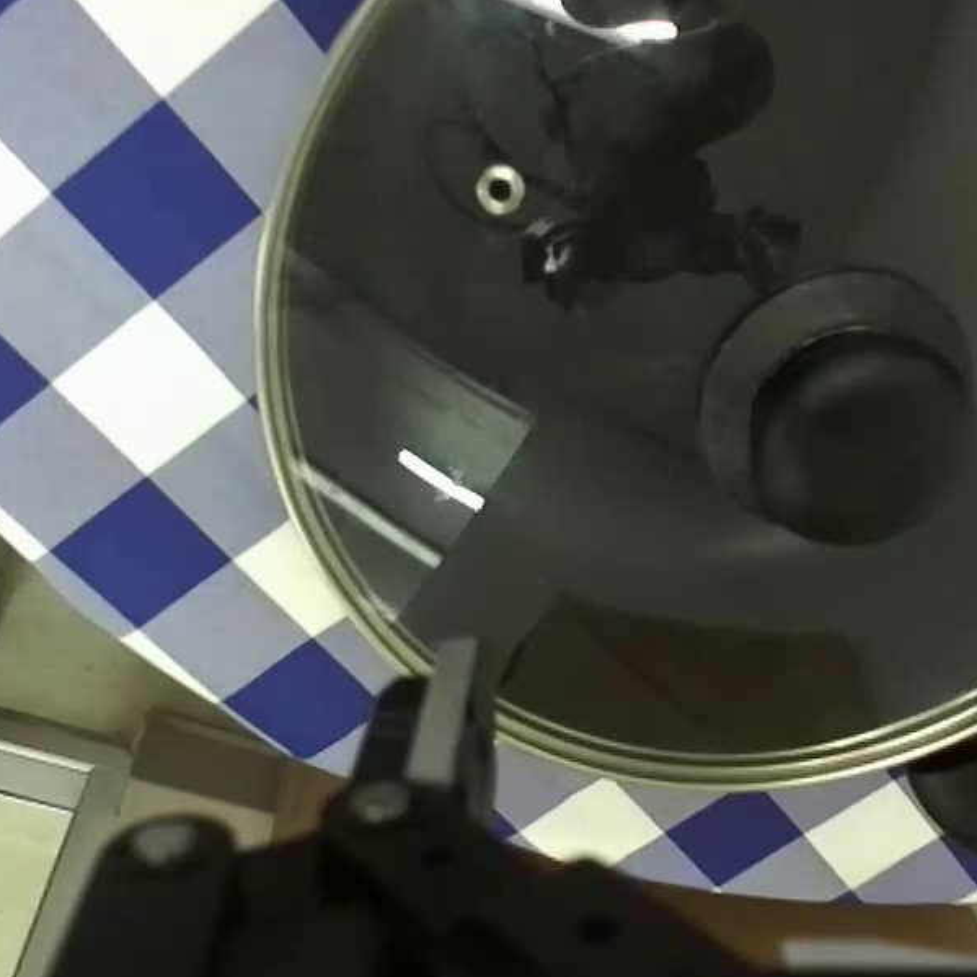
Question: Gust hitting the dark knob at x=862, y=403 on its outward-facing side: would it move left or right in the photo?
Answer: Left

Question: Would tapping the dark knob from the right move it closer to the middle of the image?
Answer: Yes

